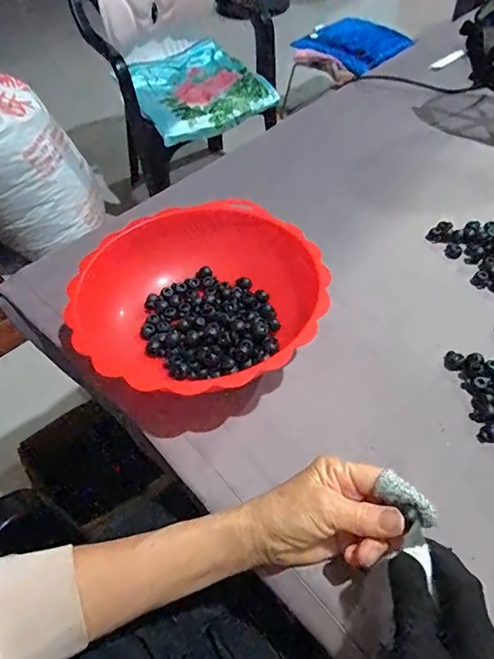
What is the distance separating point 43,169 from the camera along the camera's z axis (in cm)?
115.4

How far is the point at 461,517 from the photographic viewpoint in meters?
0.376

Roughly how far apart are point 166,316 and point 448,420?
29.7 centimetres

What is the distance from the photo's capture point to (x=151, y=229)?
0.516 metres

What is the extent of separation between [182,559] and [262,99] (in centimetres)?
130.5

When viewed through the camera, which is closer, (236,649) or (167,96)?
(236,649)

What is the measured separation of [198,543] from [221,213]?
1.111 feet

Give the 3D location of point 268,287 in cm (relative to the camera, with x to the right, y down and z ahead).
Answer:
(2.4, -4.6, 51.4)

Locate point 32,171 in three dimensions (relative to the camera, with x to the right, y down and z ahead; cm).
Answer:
(-52.2, -38.4, 113.8)

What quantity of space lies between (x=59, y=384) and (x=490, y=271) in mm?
1165

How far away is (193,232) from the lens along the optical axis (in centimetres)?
52.8

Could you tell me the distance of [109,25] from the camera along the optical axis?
129.0cm

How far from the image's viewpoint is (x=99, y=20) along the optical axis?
1.268 m

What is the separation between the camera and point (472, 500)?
382mm

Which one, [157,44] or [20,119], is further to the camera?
[157,44]

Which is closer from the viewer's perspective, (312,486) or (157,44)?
(312,486)

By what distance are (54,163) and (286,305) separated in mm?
954

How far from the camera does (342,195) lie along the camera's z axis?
864 millimetres

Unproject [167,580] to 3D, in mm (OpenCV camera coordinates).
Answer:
(-55, 172, 326)

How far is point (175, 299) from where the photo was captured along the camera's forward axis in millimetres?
521

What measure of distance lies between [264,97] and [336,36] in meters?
0.639

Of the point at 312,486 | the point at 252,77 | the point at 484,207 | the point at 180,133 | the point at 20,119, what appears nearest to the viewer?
the point at 312,486

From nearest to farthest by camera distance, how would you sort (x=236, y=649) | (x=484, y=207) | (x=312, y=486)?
(x=312, y=486), (x=236, y=649), (x=484, y=207)
